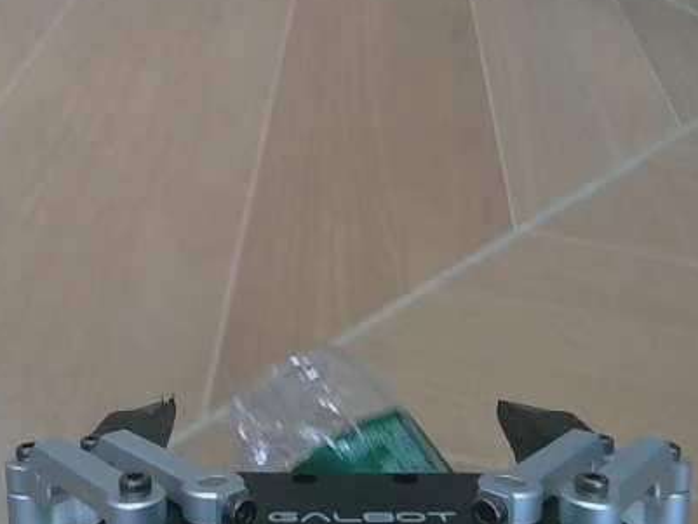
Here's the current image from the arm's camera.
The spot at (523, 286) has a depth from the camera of 33.9 centimetres.
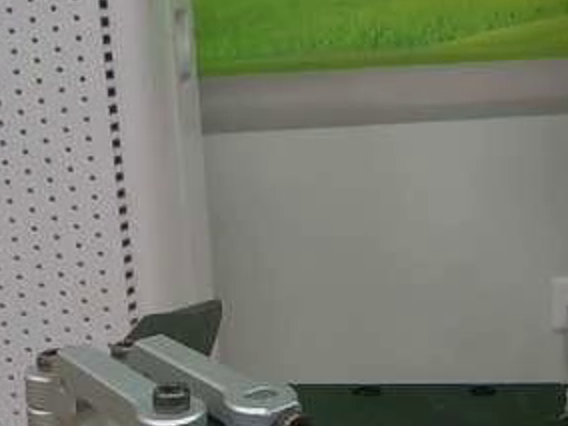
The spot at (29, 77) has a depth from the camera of 62.3 centimetres.
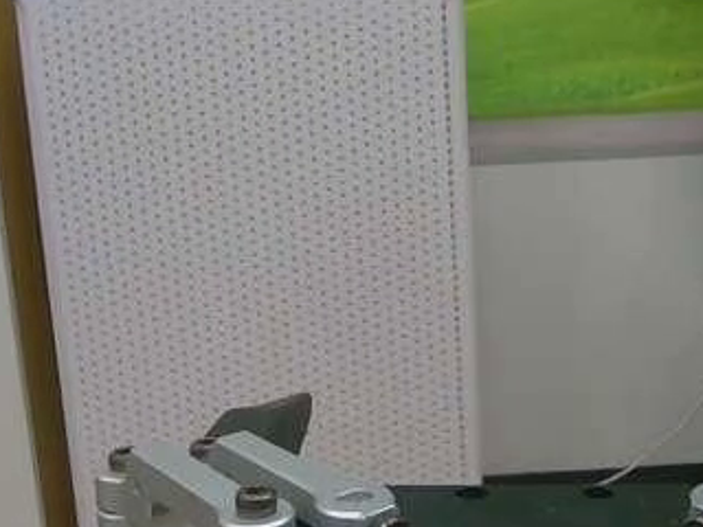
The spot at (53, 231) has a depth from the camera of 115.1 centimetres.
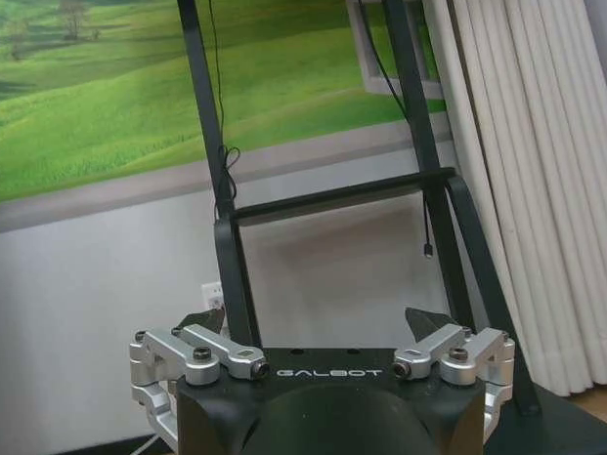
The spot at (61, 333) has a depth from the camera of 102.1 centimetres.
